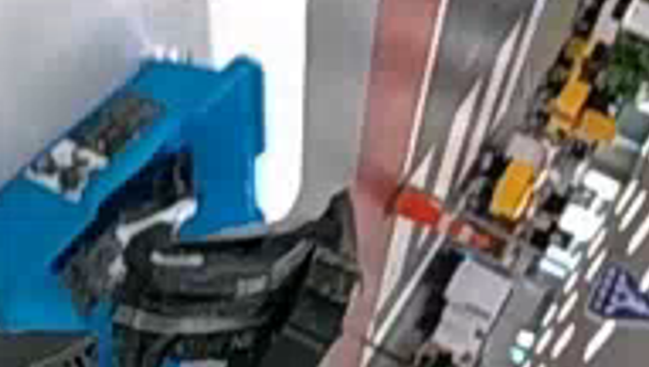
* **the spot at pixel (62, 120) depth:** 18.8 in
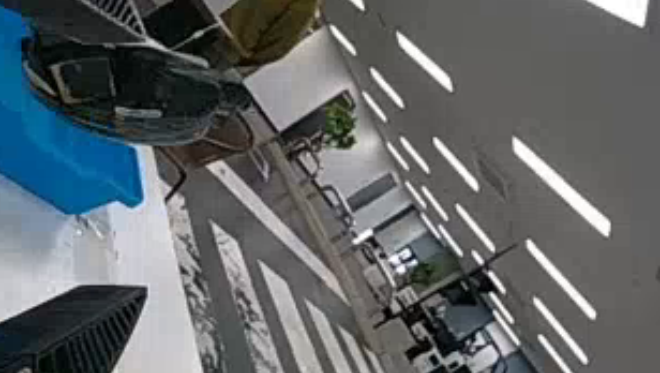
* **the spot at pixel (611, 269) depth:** 180.9 in
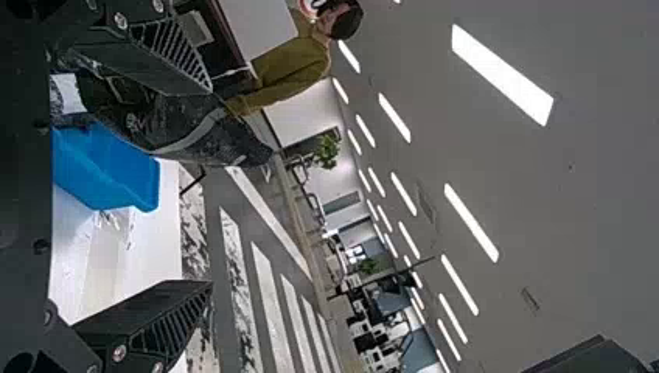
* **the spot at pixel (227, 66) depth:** 54.3 in
